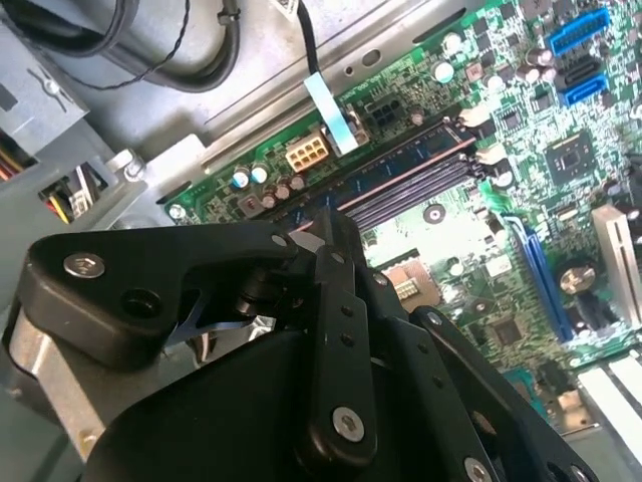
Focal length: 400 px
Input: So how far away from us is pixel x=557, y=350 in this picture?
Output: about 10.5 inches
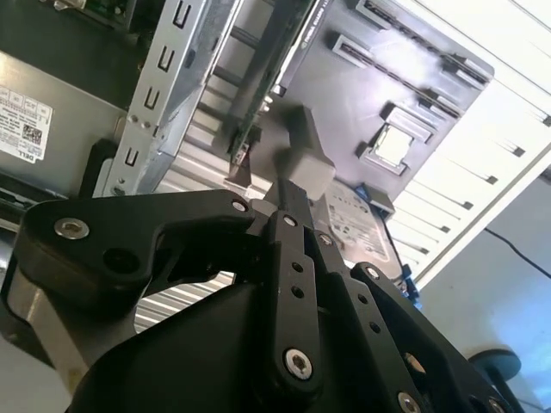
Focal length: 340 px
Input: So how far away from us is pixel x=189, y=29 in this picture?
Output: about 6.3 inches
